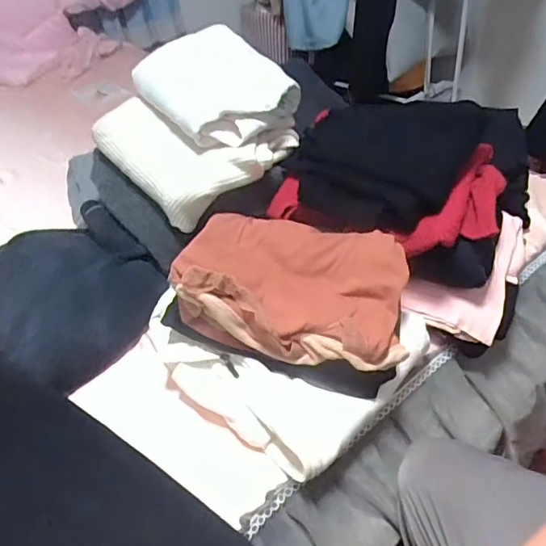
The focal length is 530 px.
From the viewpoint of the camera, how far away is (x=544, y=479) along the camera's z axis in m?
0.522

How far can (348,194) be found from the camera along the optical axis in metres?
0.755

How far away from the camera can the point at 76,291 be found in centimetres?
73.0

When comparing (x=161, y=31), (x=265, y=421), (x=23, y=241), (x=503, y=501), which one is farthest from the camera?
(x=161, y=31)

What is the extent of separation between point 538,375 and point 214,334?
19.78 inches

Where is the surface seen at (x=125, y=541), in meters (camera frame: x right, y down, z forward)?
(-0.147, 0.268, 0.531)

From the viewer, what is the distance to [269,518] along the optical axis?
1.989ft

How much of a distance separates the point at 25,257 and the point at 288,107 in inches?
18.60

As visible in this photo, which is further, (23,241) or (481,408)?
(23,241)

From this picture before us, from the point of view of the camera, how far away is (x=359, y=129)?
857mm

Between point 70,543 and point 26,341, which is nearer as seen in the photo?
point 70,543

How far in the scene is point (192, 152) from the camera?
808 mm

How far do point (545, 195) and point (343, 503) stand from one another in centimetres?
68.9

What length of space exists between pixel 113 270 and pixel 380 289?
14.29 inches

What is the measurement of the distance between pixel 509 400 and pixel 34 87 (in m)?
1.803

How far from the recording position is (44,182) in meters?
1.233

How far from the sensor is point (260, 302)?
2.112 feet

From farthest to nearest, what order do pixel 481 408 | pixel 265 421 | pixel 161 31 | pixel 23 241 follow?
pixel 161 31, pixel 23 241, pixel 481 408, pixel 265 421

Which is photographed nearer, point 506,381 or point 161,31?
point 506,381

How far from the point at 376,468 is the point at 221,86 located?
0.623m

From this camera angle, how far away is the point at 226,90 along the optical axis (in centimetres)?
86.1

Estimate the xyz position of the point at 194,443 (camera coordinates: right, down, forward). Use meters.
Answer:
(-0.112, 0.243, 0.758)

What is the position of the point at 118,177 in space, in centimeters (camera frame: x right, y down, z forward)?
(-26.2, -16.2, 90.3)
